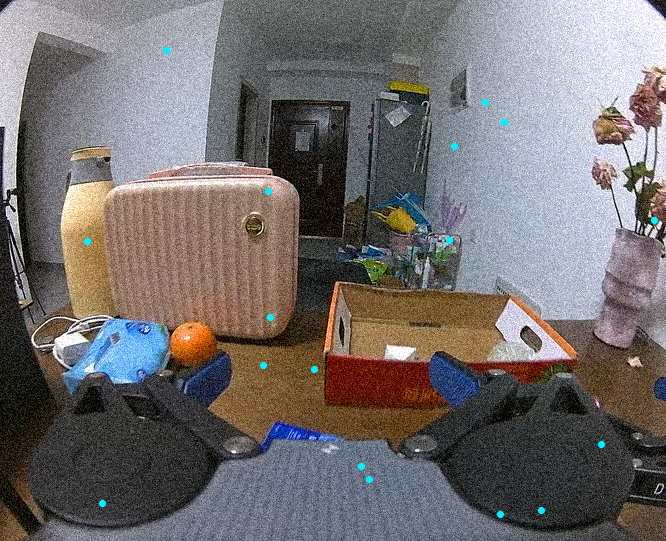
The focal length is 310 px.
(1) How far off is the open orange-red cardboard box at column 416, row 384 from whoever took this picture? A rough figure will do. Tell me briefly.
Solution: Approximately 0.3 metres.
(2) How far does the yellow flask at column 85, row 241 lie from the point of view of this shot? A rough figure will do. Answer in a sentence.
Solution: Its depth is about 0.4 metres.
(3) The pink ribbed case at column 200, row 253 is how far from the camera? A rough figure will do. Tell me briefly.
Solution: Close to 0.4 metres.
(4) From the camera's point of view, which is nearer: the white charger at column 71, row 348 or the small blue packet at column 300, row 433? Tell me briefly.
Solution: Should be the small blue packet.
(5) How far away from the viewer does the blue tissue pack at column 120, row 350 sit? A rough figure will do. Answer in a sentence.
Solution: Its depth is about 0.3 metres.
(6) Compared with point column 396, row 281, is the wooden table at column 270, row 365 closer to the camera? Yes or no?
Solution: yes
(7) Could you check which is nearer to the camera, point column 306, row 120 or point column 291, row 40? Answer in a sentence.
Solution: Point column 291, row 40 is the nearer one.
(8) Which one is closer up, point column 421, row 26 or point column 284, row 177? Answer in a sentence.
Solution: It looks like point column 421, row 26 is nearer.
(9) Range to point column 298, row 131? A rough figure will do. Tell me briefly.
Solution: About 4.3 metres from the camera.
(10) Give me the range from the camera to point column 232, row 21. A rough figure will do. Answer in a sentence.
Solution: The camera is 2.1 metres from point column 232, row 21.
